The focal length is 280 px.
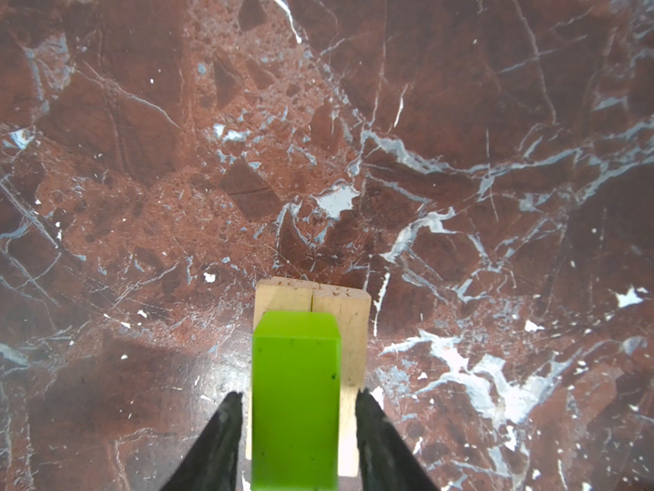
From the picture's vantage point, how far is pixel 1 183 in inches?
5.18

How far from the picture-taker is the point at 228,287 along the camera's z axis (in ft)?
0.474

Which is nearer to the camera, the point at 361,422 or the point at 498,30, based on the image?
the point at 361,422

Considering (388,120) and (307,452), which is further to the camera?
(388,120)

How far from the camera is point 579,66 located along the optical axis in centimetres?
15.4

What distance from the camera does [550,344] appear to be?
16.0 cm

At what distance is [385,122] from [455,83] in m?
0.039

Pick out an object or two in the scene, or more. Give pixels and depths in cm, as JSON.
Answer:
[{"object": "lime-green bar", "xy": [296, 404], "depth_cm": 8.9}]

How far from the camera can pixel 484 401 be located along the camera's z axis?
159mm

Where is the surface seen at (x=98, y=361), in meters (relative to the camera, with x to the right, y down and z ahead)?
(-0.128, 0.061, 0.141)

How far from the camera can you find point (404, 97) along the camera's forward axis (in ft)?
0.483

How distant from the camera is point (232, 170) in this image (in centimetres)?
14.2

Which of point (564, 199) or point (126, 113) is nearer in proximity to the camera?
point (126, 113)

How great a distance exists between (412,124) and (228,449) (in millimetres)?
151

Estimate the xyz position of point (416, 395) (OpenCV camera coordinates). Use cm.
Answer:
(4.7, 7.6, 15.5)

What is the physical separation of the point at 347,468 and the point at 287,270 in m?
0.089

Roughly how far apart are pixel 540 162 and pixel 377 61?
0.315ft

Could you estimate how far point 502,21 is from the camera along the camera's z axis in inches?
5.88
